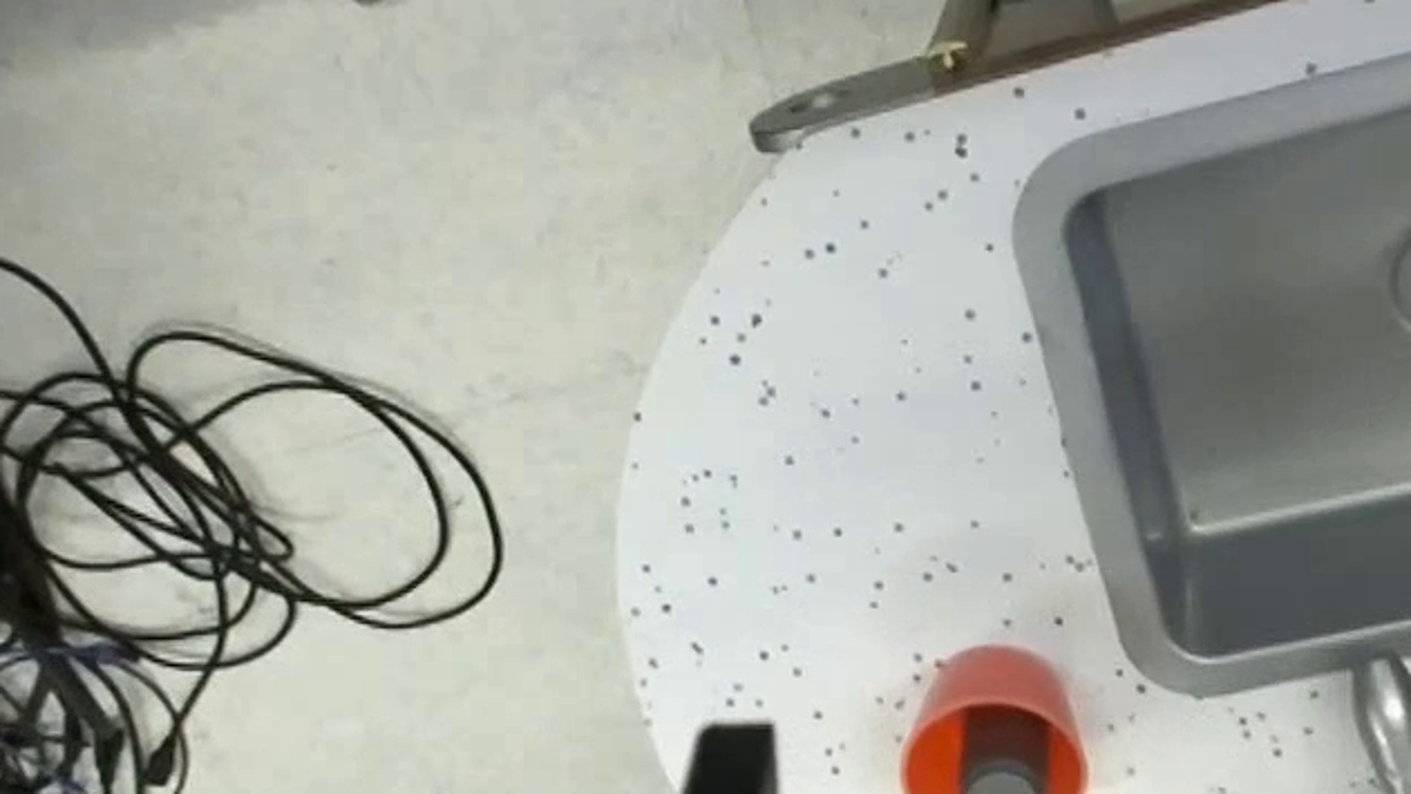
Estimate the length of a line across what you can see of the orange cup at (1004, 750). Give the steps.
True size ~ 5.5 cm
Endpoints: (914, 723), (1086, 775)
Size in pixels = sqrt((1086 - 914)**2 + (775 - 723)**2) = 180 px
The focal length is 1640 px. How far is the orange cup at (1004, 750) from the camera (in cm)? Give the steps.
Depth = focal length * true size / size in pixels = 1640 * 5.5 / 180 = 50.1 cm
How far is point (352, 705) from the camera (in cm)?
127.8
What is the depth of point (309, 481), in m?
1.178
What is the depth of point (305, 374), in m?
1.135
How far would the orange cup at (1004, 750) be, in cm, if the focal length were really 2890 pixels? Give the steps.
Depth = focal length * true size / size in pixels = 2890 * 5.5 / 180 = 88.3 cm
